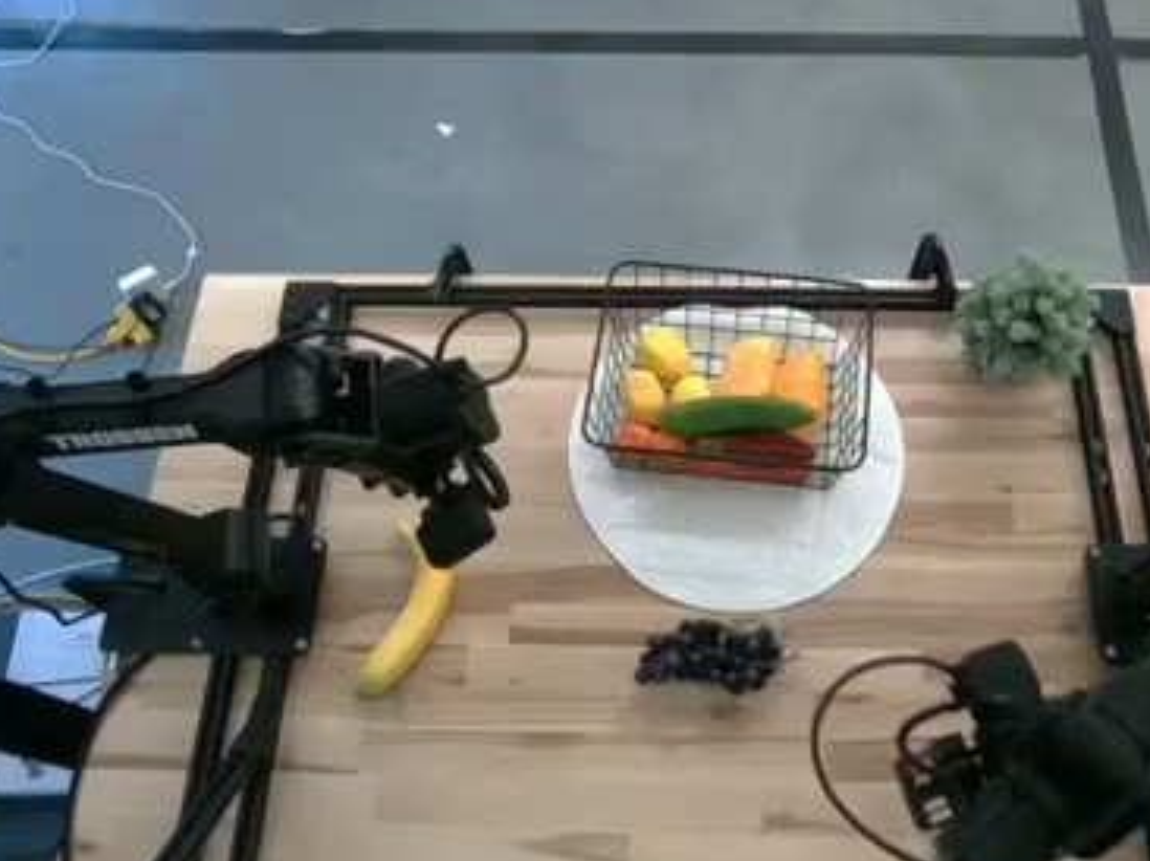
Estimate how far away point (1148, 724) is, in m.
0.578
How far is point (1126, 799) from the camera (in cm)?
57.0
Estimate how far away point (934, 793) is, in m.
0.731
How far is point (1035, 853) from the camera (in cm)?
61.9
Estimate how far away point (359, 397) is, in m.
0.726
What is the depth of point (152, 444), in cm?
69.2
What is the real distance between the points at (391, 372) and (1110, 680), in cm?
61.8
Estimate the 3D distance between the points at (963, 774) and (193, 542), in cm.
67.0
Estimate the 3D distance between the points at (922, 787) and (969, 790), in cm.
4.7
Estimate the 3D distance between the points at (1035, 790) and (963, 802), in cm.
12.2
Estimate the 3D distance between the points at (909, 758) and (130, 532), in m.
0.645
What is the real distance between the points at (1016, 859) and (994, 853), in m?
0.014
